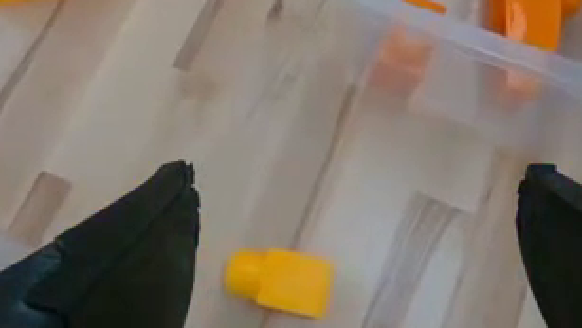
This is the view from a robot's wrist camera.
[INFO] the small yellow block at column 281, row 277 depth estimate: 34.0 centimeters
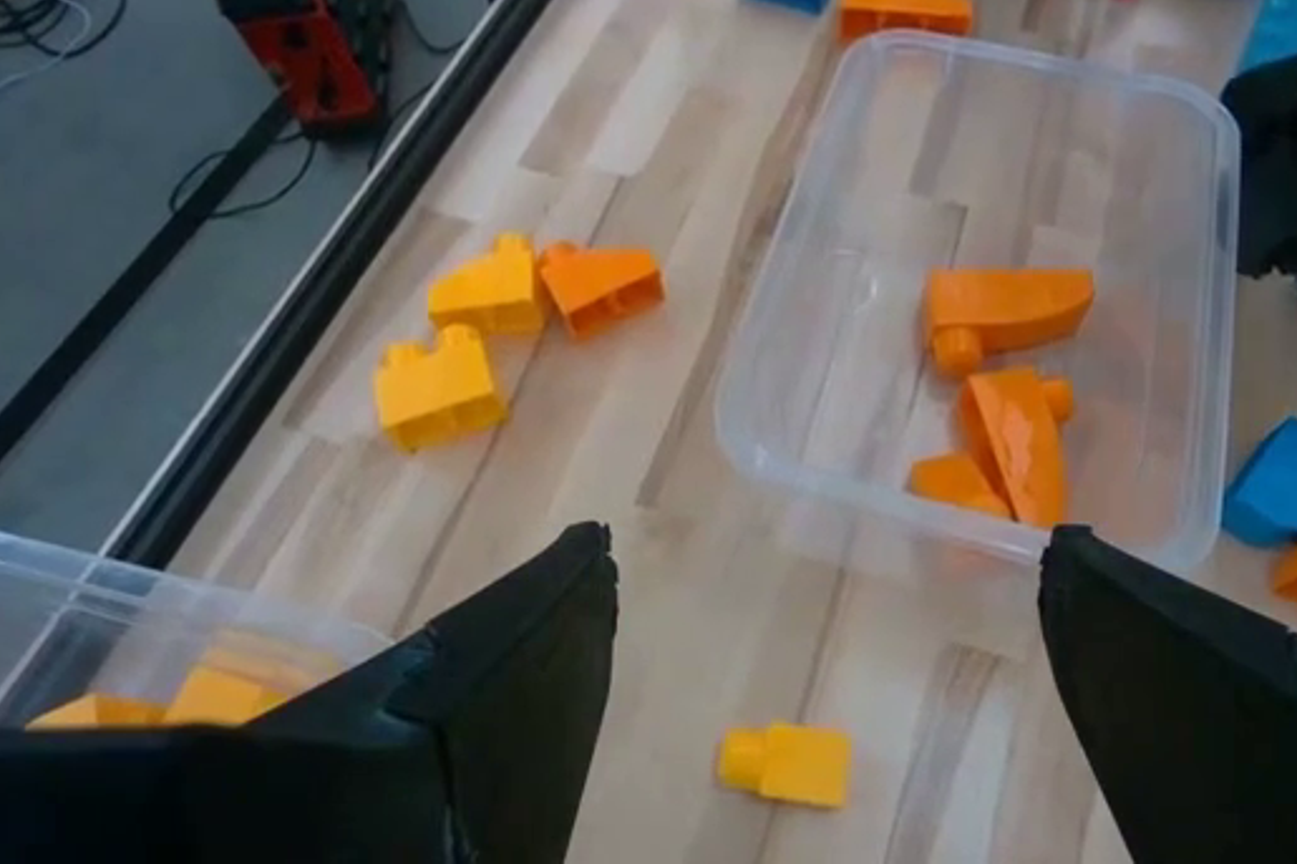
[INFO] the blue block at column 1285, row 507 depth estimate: 41.0 centimeters
